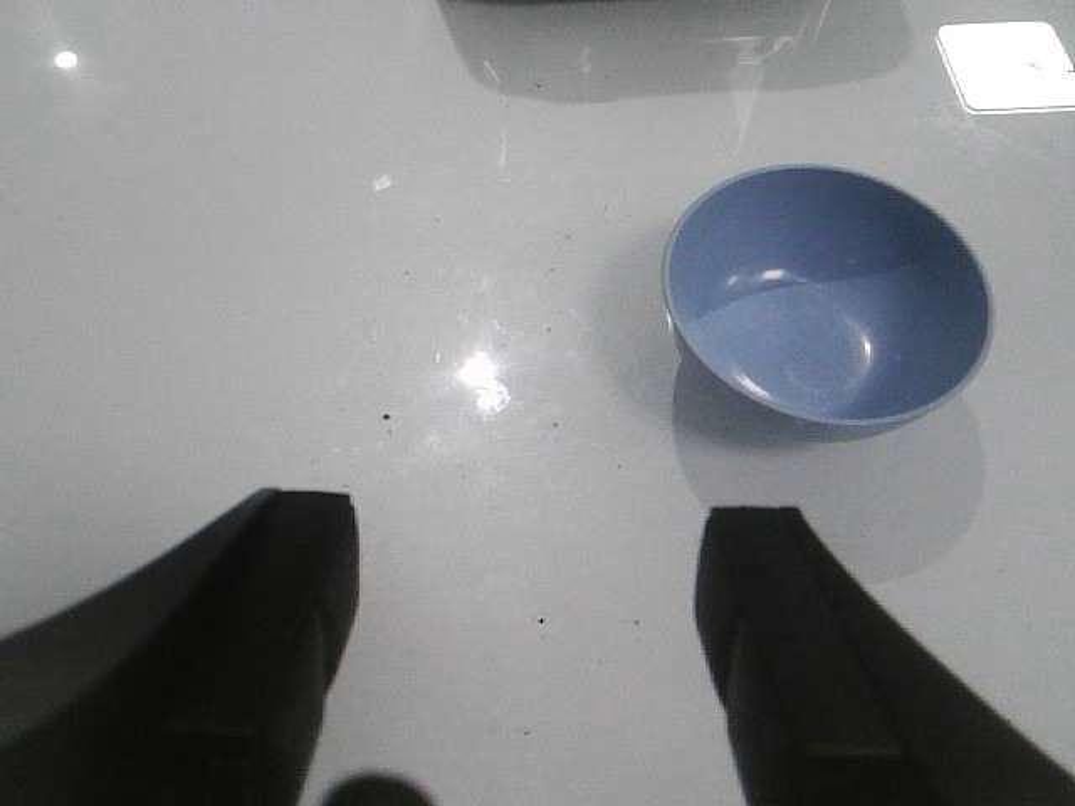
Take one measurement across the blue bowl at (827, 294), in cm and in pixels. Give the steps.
Real span ≈ 13.2 cm
Opposite edges: (672, 238), (984, 355)
Apparent span = √((984 − 672)² + (355 − 238)²) = 333 px
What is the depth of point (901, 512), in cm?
35.3
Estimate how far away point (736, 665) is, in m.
0.093
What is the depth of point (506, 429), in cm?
37.6
